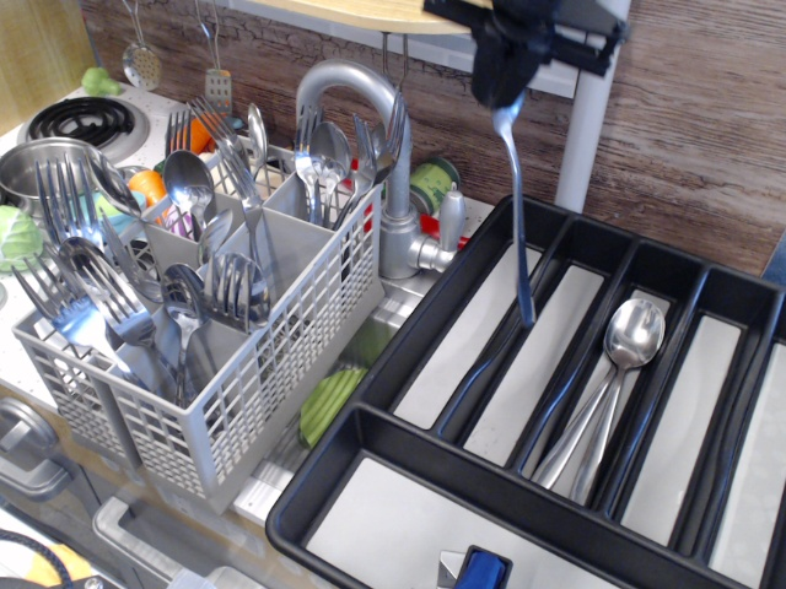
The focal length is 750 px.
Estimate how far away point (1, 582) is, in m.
0.252
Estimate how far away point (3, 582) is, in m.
0.252
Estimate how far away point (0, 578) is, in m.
0.253
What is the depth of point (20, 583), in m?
0.252
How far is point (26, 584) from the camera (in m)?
0.252
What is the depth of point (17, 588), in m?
0.251
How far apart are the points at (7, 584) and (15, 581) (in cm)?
0.2
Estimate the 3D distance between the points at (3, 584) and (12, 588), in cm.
0.4
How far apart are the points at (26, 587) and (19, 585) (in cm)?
0.3
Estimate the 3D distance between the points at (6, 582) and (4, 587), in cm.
0.2
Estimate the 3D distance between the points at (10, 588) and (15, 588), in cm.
0.2
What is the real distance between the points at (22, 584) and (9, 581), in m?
0.005
